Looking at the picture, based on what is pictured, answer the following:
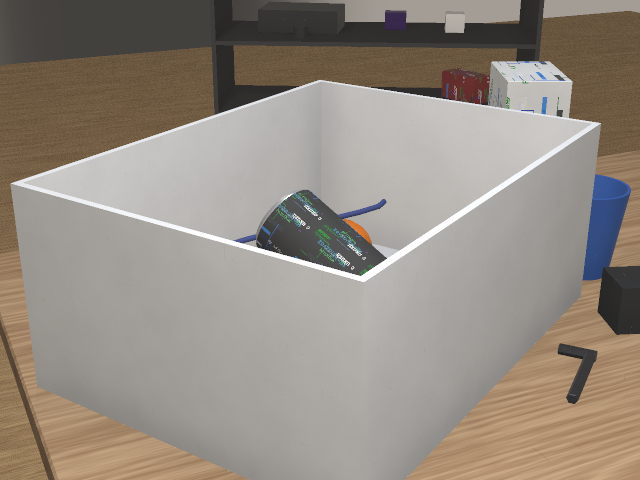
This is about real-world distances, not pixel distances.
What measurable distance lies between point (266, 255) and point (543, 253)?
12.03 inches

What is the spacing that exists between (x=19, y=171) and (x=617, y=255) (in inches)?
108.67

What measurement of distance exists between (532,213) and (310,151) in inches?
12.60

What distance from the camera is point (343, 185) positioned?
100.8cm

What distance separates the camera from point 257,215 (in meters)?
0.94

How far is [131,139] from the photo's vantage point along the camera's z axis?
373.5cm

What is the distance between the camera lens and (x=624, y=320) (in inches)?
32.41

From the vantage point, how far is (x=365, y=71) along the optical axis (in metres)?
4.88

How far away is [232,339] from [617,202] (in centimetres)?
45.6

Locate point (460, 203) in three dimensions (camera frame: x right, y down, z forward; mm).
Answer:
(139, -36, 934)

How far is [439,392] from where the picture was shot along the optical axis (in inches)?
25.81

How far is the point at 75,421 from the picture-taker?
702mm

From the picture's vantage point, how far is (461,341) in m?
0.67

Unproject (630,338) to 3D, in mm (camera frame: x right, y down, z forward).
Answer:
(270, 86, 822)

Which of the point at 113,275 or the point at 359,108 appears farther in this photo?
the point at 359,108

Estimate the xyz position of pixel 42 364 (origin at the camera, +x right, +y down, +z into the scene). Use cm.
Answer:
(-21.6, 9.7, 73.4)

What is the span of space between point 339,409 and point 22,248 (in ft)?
0.93

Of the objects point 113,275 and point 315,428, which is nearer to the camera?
point 315,428

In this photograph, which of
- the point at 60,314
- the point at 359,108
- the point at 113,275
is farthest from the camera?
the point at 359,108

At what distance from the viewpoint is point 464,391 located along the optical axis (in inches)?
27.39

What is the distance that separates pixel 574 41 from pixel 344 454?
5.44 m

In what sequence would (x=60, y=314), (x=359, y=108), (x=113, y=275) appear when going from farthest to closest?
(x=359, y=108)
(x=60, y=314)
(x=113, y=275)

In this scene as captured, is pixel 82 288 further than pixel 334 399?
Yes
